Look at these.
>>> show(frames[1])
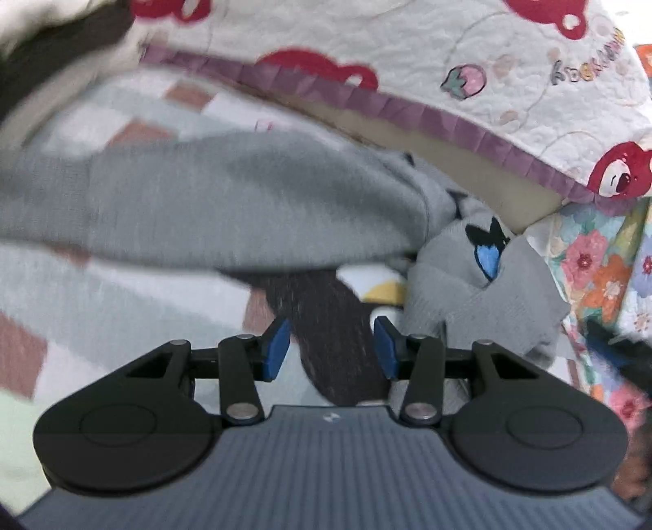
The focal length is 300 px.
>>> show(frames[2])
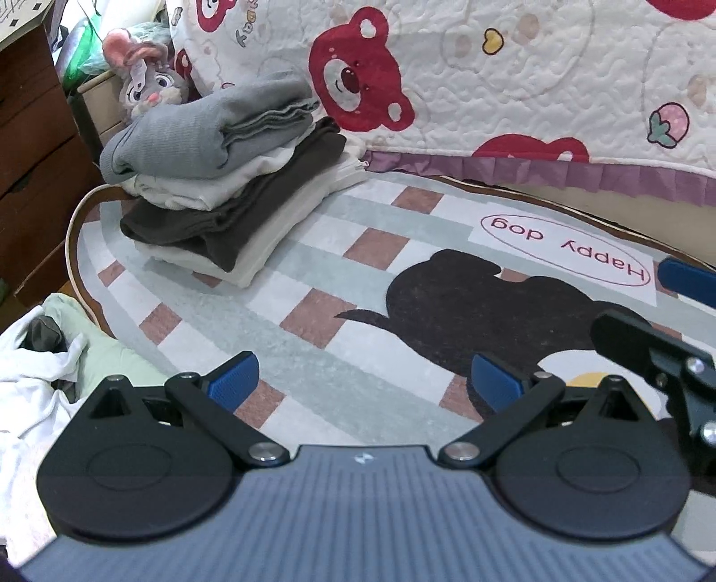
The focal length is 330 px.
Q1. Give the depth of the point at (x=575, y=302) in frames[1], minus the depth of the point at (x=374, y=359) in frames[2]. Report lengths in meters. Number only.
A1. 0.25

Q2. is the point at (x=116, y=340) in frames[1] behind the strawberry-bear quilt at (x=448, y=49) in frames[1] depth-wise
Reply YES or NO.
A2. NO.

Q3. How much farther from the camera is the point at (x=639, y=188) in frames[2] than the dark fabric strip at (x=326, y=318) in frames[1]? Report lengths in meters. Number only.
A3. 0.10

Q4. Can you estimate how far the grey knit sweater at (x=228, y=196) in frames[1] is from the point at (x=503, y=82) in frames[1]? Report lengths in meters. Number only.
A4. 0.46

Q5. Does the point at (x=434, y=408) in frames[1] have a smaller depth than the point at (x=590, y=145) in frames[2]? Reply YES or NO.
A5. YES.

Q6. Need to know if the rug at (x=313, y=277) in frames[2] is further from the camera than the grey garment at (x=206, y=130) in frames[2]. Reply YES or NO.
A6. YES.

